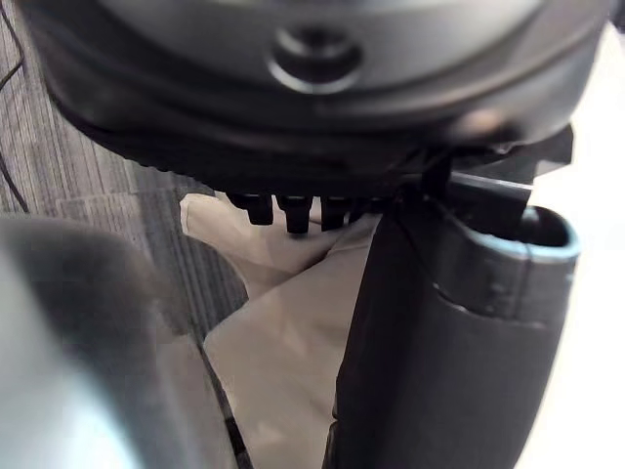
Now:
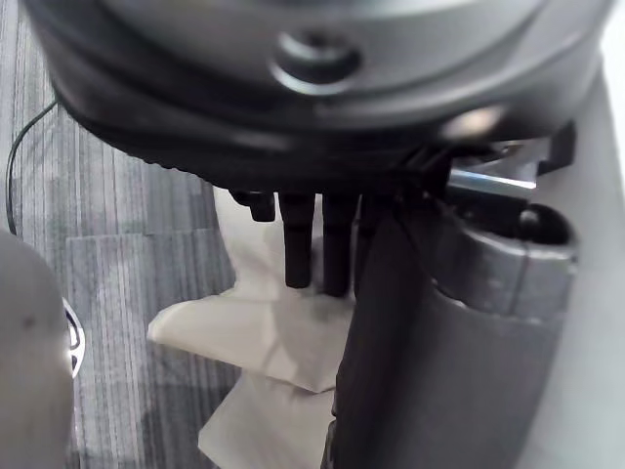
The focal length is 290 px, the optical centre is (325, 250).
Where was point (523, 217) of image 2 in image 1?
on the gripper
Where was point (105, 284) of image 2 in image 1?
hidden
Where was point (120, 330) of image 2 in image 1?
hidden
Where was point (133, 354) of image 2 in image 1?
hidden
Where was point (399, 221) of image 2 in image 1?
on the gripper
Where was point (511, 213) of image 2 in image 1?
on the gripper
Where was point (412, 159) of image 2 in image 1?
on the gripper
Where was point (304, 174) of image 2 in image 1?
on the gripper
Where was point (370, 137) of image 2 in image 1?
on the gripper
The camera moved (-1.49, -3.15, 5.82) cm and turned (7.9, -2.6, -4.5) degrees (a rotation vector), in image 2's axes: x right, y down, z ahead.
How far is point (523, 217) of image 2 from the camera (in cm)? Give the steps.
Match in image 1: it moves with the camera, so can't triangulate
Depth ≈ 5.1 cm
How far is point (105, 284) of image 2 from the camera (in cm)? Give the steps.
Match in image 1: hidden, so can't triangulate
Depth ≈ 49.6 cm
